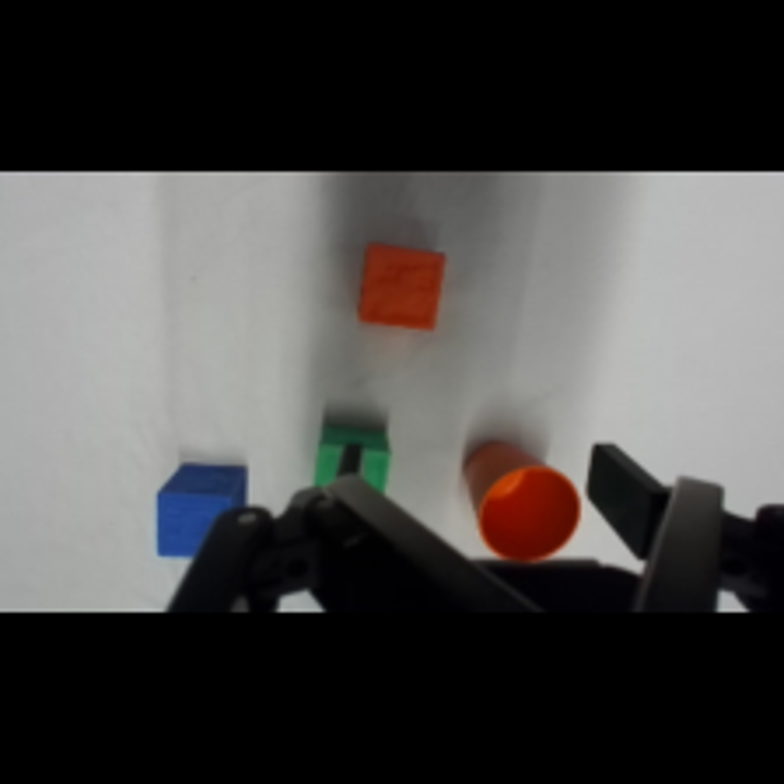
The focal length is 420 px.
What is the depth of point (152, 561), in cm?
38.3
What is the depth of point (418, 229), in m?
0.34
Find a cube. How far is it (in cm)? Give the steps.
Position in the image: (400, 288)
Edges: (366, 283), (439, 291)
Span in pixels = √((439 - 366)² + (291 - 283)²) = 73 px
Actual span ≈ 5.2 cm
Depth = focal length · actual span / span in pixels = 420 · 5.2 / 73 = 29.9 cm
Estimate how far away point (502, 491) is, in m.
0.39
